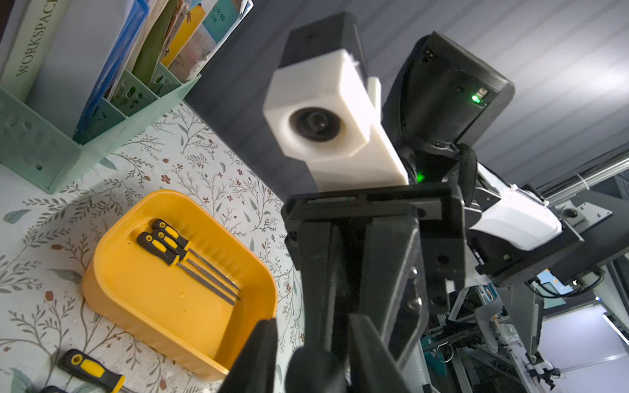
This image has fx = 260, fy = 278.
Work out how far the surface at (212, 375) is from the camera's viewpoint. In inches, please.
12.6 inches
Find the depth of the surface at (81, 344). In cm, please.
26.4 centimetres
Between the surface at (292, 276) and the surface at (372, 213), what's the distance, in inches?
18.5 inches
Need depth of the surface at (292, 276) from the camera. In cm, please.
57.6 centimetres
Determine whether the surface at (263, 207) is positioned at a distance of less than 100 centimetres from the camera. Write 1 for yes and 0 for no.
1
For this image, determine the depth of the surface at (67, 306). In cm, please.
26.7 centimetres
